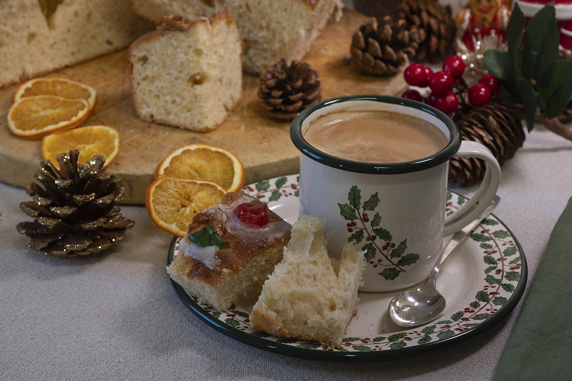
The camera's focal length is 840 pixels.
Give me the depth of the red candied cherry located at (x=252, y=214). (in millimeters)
roughly 444mm
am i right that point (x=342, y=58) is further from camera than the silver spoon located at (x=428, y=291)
yes
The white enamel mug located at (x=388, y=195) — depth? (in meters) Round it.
roughly 0.42m
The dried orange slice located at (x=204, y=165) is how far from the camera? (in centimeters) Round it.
roughly 54cm
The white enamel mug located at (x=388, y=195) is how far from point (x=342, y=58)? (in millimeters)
roughly 335mm
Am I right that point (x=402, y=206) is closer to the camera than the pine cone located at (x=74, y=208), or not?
yes
